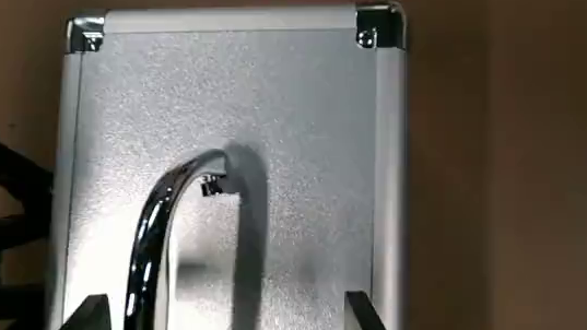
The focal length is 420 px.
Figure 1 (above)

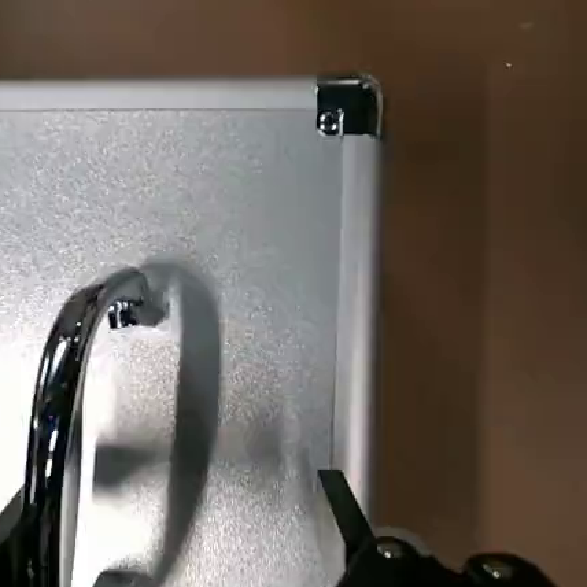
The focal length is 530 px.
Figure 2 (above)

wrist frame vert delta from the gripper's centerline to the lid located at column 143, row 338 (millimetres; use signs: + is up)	40
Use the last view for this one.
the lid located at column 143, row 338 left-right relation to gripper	left
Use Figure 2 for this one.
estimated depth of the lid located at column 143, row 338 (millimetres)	168
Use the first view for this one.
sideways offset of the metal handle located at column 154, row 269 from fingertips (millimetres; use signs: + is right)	-23
